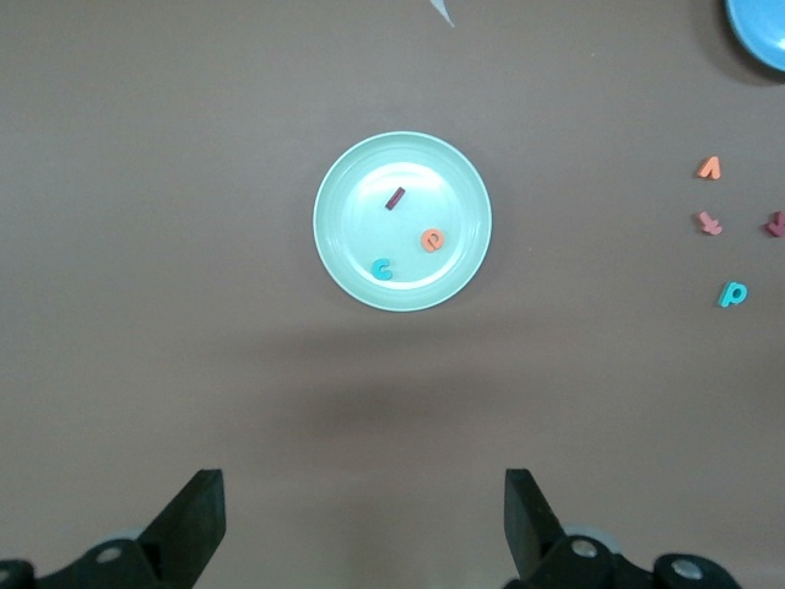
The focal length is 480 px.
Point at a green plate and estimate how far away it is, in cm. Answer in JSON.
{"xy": [363, 230], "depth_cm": 54.3}
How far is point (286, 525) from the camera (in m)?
0.609
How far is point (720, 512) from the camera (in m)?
0.618
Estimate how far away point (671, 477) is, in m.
0.609
